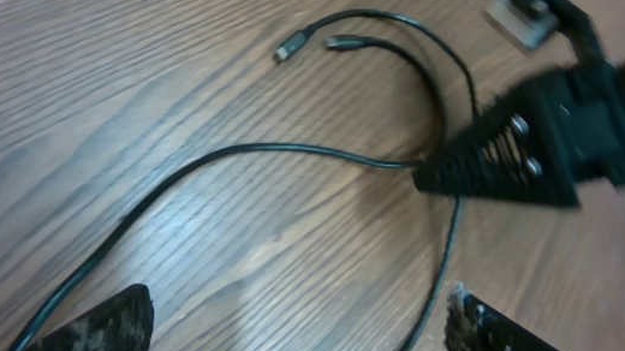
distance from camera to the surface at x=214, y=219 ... 234 mm
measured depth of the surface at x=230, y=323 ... 226 mm
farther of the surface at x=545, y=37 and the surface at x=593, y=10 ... the surface at x=593, y=10
